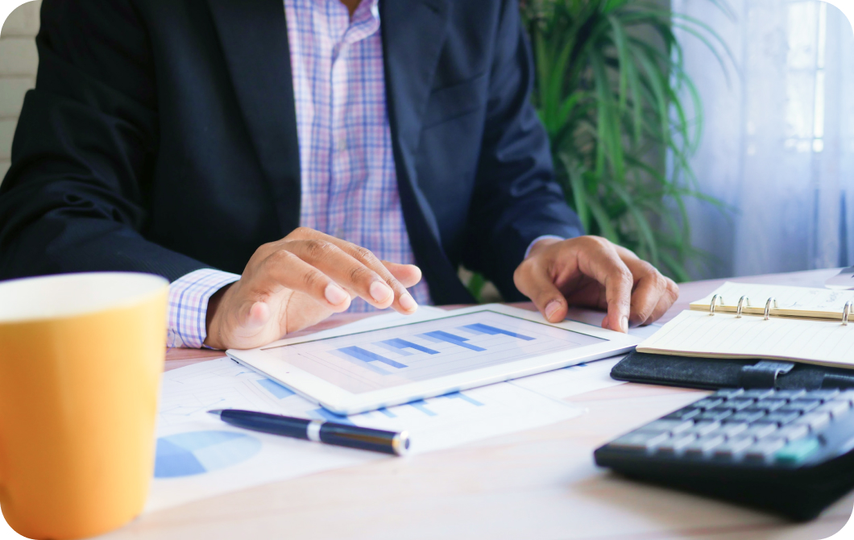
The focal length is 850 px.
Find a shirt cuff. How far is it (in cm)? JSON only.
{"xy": [193, 306], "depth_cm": 70.1}
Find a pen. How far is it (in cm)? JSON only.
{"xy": [318, 430], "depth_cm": 47.2}
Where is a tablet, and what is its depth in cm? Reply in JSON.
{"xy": [428, 355], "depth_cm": 62.2}
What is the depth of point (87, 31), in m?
0.944
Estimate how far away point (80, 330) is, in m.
0.360
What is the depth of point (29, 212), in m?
0.828
